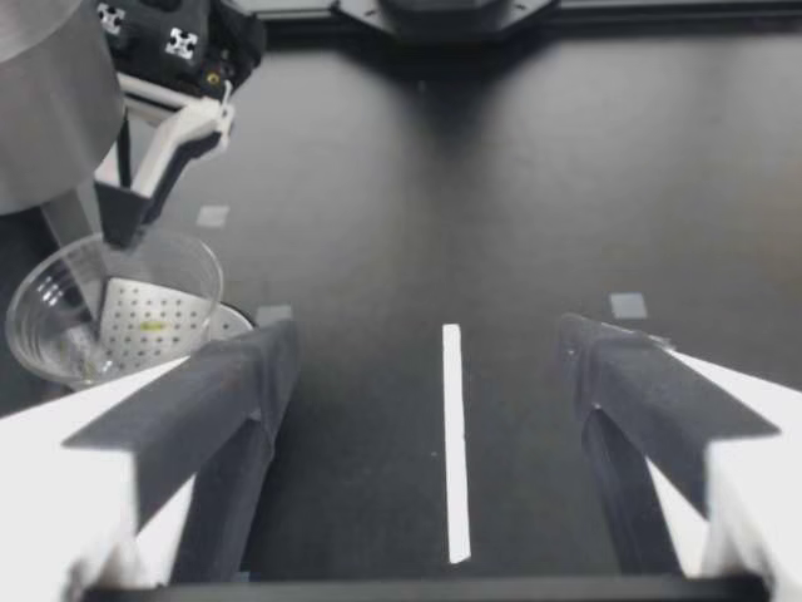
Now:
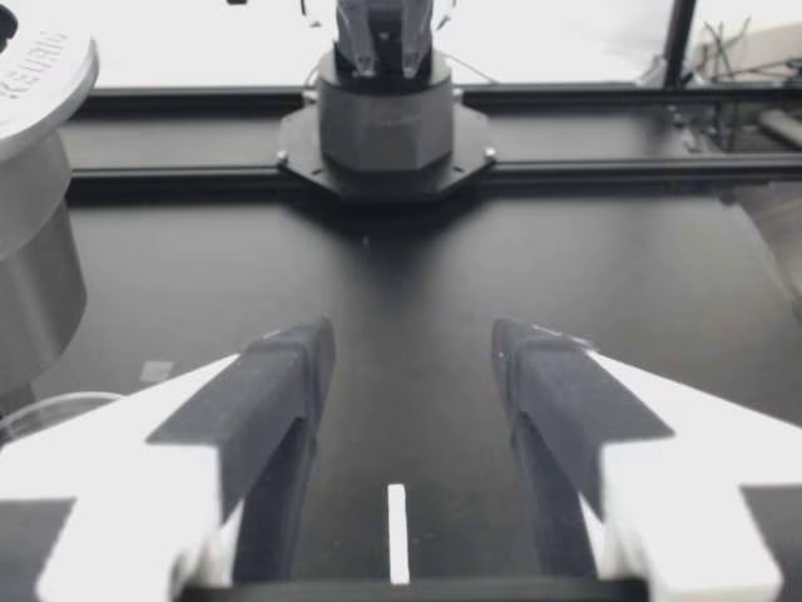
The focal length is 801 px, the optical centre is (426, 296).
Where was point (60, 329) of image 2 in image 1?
[98, 140]
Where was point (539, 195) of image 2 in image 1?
[608, 35]
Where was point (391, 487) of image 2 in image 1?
[446, 327]
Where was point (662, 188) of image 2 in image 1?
[744, 26]
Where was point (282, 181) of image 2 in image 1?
[335, 24]
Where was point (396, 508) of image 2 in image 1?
[451, 347]
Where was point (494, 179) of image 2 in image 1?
[558, 18]
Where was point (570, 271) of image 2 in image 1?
[639, 115]
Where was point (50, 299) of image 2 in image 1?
[85, 105]
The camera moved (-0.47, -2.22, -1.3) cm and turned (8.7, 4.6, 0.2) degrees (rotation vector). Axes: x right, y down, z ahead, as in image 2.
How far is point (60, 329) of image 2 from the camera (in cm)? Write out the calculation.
In image 1: (98, 140)
Lens distortion: small
Corrected for the turn = (98, 140) rotated by (-8.7, -4.6, -0.2) degrees = (27, 261)
Disparity in y = 261 - 329 = -68 px
Pixels from centre = 261 - 296 = -35 px
Depth = (focal length * move down - pixels from centre * move ahead) / disparity = (801 * (-2.22) - (-35) * (-1.3)) / (-68) = (-1778.22 - 45.5) / (-68) = -1823.72 / (-68) = 26.8 cm
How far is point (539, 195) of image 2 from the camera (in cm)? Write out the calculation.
In image 1: (608, 35)
Lens distortion: small
Corrected for the turn = (608, 35) rotated by (-8.7, -4.6, -0.2) degrees = (535, 166)
Disparity in y = 166 - 195 = -29 px
Pixels from centre = 166 - 296 = -130 px
Depth = (focal length * move down - pixels from centre * move ahead) / disparity = (801 * (-2.22) - (-130) * (-1.3)) / (-29) = (-1778.22 - 169) / (-29) = -1947.22 / (-29) = 67.1 cm
